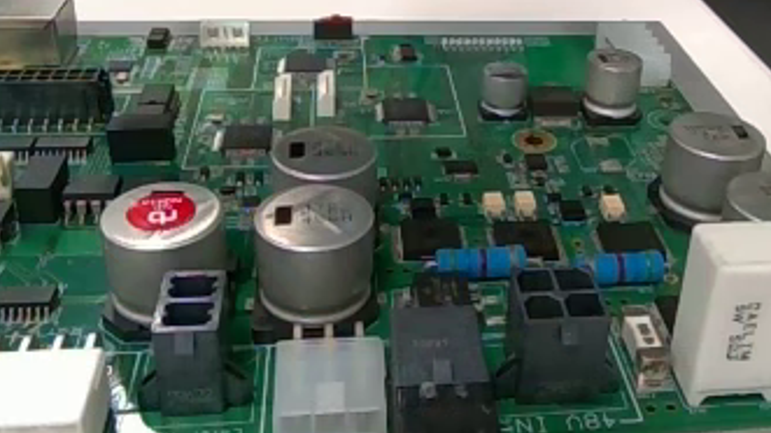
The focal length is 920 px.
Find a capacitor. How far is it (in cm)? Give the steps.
Location: (308, 243)
Edges: (314, 185), (314, 324)
Span in pixels = 324 - 185 = 139 px
Physical span ≈ 2.2 cm
Distance = focal length × physical span / span in pixels = 920 × 2.2 / 139 = 14.6 cm
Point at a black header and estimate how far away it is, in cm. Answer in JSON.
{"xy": [439, 338], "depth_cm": 12.2}
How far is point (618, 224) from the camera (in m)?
0.17
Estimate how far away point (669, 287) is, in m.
0.15
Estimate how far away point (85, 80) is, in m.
0.19
